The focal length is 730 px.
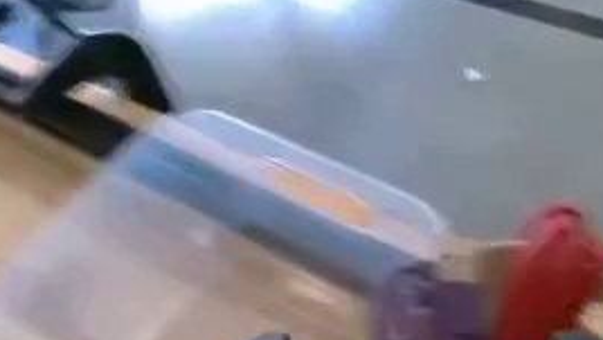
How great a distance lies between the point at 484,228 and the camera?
1.39 metres

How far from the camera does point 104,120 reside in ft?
1.41

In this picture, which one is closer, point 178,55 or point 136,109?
point 136,109

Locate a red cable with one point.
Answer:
(545, 289)

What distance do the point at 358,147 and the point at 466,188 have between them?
0.864 ft

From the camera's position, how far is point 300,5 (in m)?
2.02

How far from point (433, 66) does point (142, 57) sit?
4.456 feet

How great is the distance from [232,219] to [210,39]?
66.01 inches

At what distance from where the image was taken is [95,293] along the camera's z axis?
1.182 feet

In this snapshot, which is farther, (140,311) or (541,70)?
(541,70)

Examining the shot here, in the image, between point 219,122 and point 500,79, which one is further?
point 500,79

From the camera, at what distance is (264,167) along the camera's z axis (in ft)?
1.02

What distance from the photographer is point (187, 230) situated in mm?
376

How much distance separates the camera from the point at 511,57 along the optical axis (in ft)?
5.63

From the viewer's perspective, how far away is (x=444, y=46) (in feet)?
5.87

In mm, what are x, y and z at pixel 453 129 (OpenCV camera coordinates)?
(335, -87, 1589)

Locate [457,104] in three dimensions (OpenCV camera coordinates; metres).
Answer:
(0.356, -0.145, 1.642)

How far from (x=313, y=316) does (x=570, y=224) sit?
0.14 m
